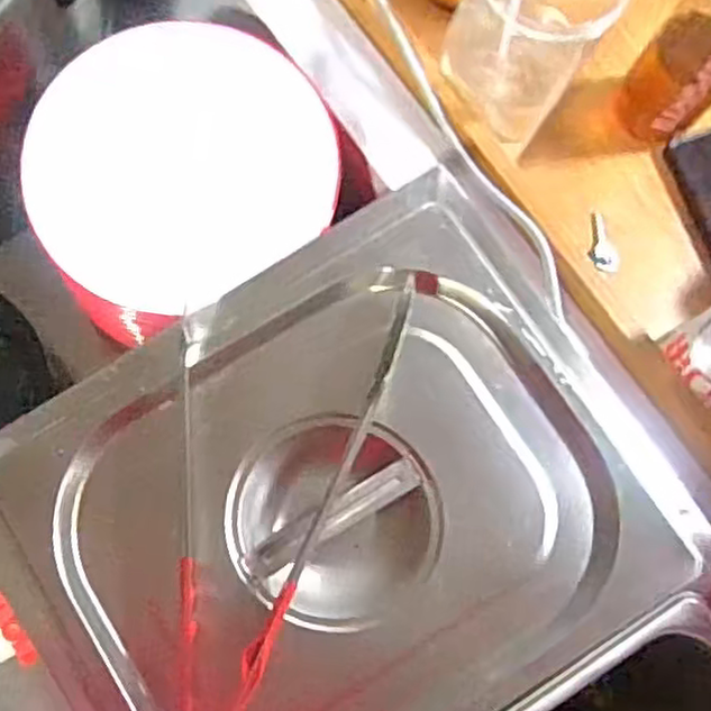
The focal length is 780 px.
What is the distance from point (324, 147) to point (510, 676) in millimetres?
375

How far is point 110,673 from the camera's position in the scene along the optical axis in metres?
0.39

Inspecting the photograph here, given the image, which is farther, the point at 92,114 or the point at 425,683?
the point at 92,114

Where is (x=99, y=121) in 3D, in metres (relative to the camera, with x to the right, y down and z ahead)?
(-0.186, -0.168, 0.563)

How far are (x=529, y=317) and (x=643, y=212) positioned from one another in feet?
0.99

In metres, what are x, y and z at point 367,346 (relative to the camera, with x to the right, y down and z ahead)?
(0.006, -0.004, 0.474)

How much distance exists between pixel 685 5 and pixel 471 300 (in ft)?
1.13

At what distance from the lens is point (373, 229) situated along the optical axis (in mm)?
501

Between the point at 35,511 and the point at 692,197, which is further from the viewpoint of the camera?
the point at 692,197

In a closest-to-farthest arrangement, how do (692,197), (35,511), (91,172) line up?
(35,511) < (91,172) < (692,197)

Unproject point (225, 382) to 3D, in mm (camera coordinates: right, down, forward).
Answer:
(-79, 16, 465)

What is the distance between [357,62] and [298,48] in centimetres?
4.9

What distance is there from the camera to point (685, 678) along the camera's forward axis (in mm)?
592

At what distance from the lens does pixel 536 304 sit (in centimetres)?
50.4

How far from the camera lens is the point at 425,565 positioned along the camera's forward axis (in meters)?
0.45

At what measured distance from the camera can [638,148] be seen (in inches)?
29.12

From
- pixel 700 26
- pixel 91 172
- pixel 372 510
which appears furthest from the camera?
pixel 700 26

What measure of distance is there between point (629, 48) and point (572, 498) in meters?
0.46

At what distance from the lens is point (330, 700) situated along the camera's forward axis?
430mm

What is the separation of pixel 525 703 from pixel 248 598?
164mm

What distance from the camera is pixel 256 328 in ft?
1.56

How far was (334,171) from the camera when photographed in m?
0.58

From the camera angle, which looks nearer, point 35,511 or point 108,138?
point 35,511
